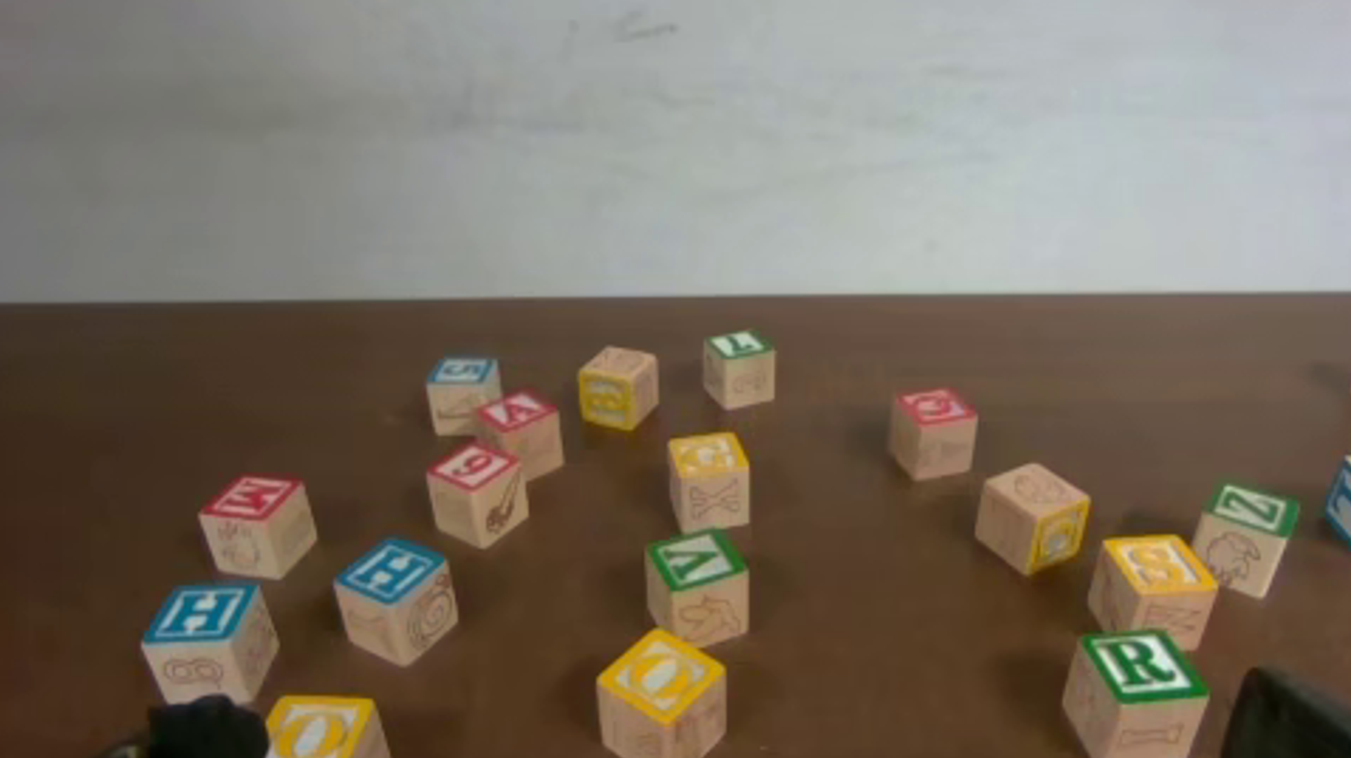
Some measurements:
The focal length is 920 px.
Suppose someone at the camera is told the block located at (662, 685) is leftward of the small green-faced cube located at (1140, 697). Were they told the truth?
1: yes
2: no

1: yes

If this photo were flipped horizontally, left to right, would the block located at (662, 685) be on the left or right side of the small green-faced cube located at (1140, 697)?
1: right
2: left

1: right

